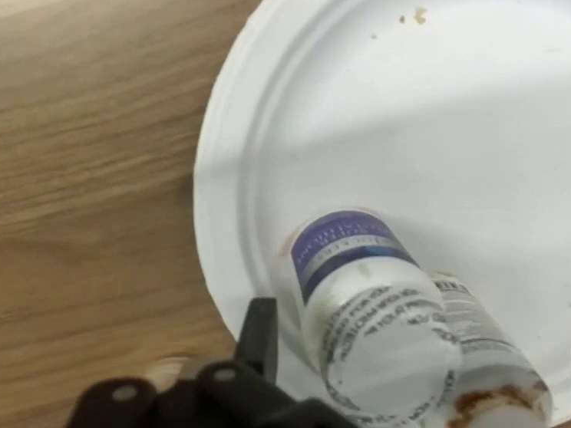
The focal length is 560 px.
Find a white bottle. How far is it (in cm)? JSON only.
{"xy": [380, 340], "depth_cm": 14.2}
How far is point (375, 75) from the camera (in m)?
0.21
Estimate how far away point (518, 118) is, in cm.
22.0
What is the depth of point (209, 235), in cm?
20.3
